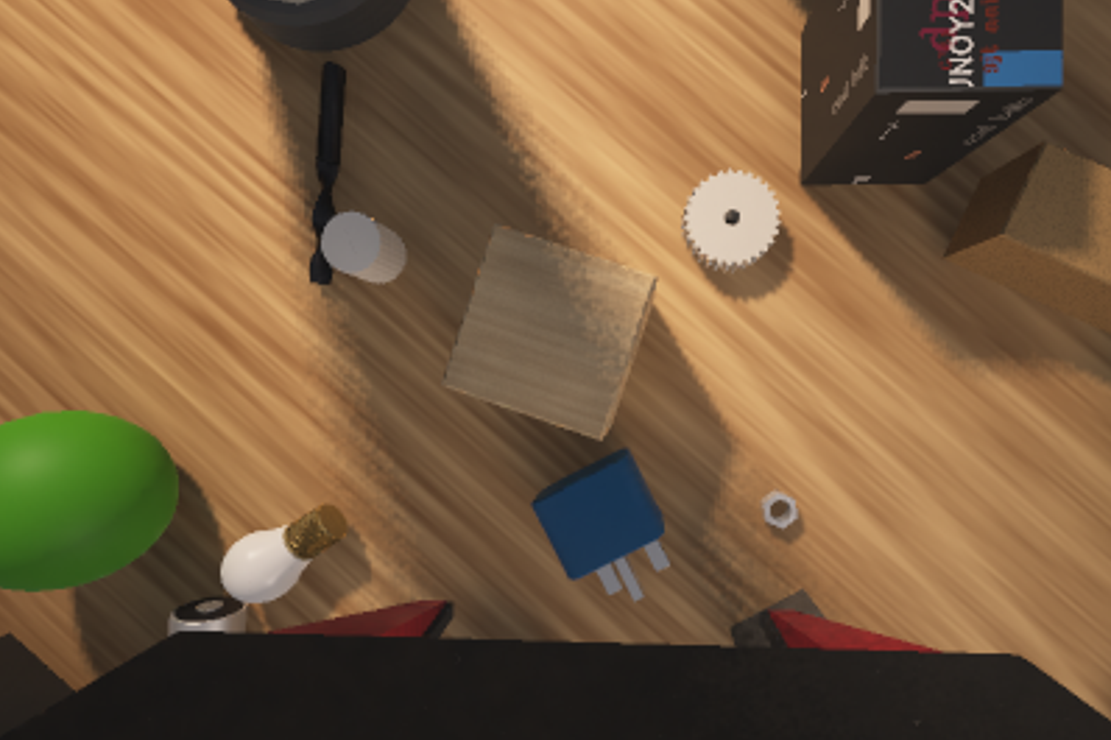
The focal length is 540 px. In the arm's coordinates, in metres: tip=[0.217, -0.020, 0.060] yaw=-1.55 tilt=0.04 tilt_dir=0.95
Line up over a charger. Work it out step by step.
Charger: at (604, 520)
Where the gripper would land: (615, 551)
Error right in the picture ≈ -0.005 m
Error up in the picture ≈ 0.011 m
Picture right, in the arm's axes = (cos(yaw), sin(yaw)) = (cos(-1.55), sin(-1.55)) = (0.021, -1.000)
Picture up, in the arm's axes = (-sin(yaw), cos(yaw)) = (1.000, 0.021)
Move = error right × picture right + error up × picture up = -0.005 × (0.021, -1.000) + 0.011 × (1.000, 0.021) = (0.011, 0.005) m
Goal = tip + move = (0.217, -0.020) + (0.011, 0.005) = (0.228, -0.015) m
Distance to move = √(0.011² + 0.005²) = 0.012 m
Lined up already (within 0.02 m)? 0.012 < 0.02, so yes
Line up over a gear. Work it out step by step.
Gear: at (738, 208)
Where the gripper would land: (615, 551)
Error right in the picture ≈ 0.045 m
Error up in the picture ≈ 0.132 m
Picture right, in the arm's axes = (cos(yaw), sin(yaw)) = (cos(-1.55), sin(-1.55)) = (0.021, -1.000)
Picture up, in the arm's axes = (-sin(yaw), cos(yaw)) = (1.000, 0.021)
Move = error right × picture right + error up × picture up = 0.045 × (0.021, -1.000) + 0.132 × (1.000, 0.021) = (0.133, -0.042) m
Goal = tip + move = (0.217, -0.020) + (0.133, -0.042) = (0.350, -0.062) m
Distance to move = √(0.133² + (-0.042)²) = 0.139 m
Lined up already (within 0.02 m)? 0.139 ≥ 0.02, so no
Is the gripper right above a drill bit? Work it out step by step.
Drill bit: at (327, 160)
Where the gripper would land: (615, 551)
Error right in the picture ≈ -0.125 m
Error up in the picture ≈ 0.153 m
Picture right, in the arm's axes = (cos(yaw), sin(yaw)) = (cos(-1.55), sin(-1.55)) = (0.021, -1.000)
Picture up, in the arm's axes = (-sin(yaw), cos(yaw)) = (1.000, 0.021)
Move = error right × picture right + error up × picture up = -0.125 × (0.021, -1.000) + 0.153 × (1.000, 0.021) = (0.150, 0.128) m
Goal = tip + move = (0.217, -0.020) + (0.150, 0.128) = (0.367, 0.108) m
Distance to move = √(0.150² + 0.128²) = 0.197 m
Lined up (within 0.02 m)? 0.197 ≥ 0.02, so no
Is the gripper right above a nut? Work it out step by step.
Nut: at (785, 518)
Where the gripper would land: (615, 551)
Error right in the picture ≈ 0.069 m
Error up in the picture ≈ 0.008 m
Picture right, in the arm's axes = (cos(yaw), sin(yaw)) = (cos(-1.55), sin(-1.55)) = (0.021, -1.000)
Picture up, in the arm's axes = (-sin(yaw), cos(yaw)) = (1.000, 0.021)
Move = error right × picture right + error up × picture up = 0.069 × (0.021, -1.000) + 0.008 × (1.000, 0.021) = (0.009, -0.069) m
Goal = tip + move = (0.217, -0.020) + (0.009, -0.069) = (0.226, -0.089) m
Distance to move = √(0.009² + (-0.069)²) = 0.070 m
Lined up (within 0.02 m)? 0.070 ≥ 0.02, so no
